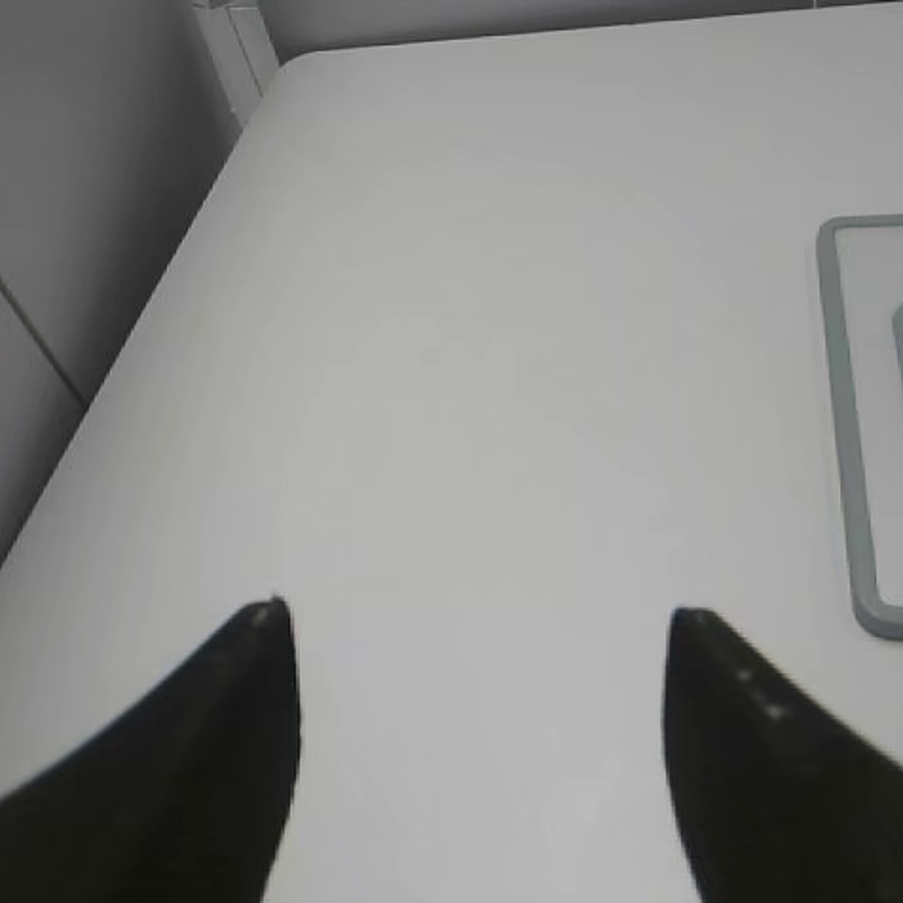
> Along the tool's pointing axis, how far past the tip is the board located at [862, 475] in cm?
24.2 cm
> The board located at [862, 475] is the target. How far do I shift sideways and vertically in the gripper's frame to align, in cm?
15.6 cm to the right; 7.6 cm down
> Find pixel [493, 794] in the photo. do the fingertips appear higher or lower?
higher
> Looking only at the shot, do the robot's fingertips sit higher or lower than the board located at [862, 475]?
lower
